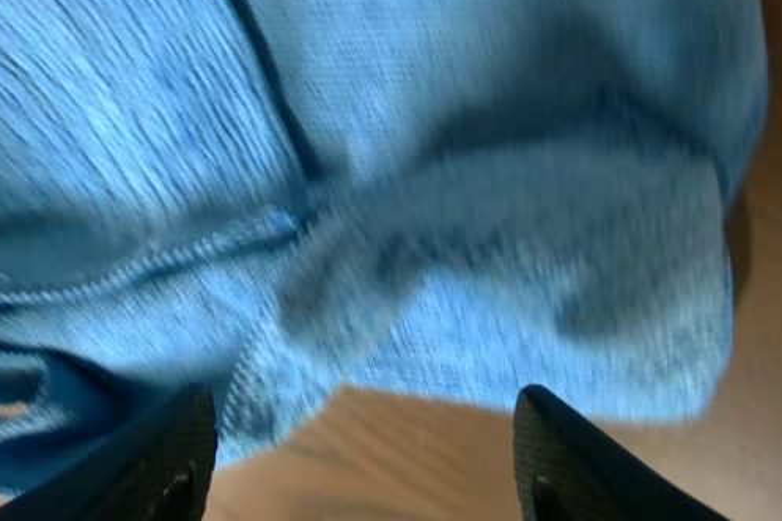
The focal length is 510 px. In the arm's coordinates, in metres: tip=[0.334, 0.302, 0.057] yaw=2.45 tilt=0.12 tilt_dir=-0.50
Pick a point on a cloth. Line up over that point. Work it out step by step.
Cloth: pixel (310, 173)
Spot straight below the gripper: (378, 315)
Gap right in the image ≈ -0.022 m
Gap up in the image ≈ 0.026 m
Image right, in the arm's axes = (cos(yaw), sin(yaw)) = (cos(2.45), sin(2.45)) = (-0.770, 0.638)
Image up, in the arm's axes = (-sin(yaw), cos(yaw)) = (-0.638, -0.770)
Move = gap right × image right + gap up × image up = -0.022 × (-0.770, 0.638) + 0.026 × (-0.638, -0.770) = (0.000, -0.034) m
Goal = tip + move = (0.334, 0.302) + (0.000, -0.034) = (0.334, 0.268) m
Length of the move = √(0.000² + (-0.034)²) = 0.034 m
Lined up to begin with (within 0.02 m)? 0.034 ≥ 0.02, so no
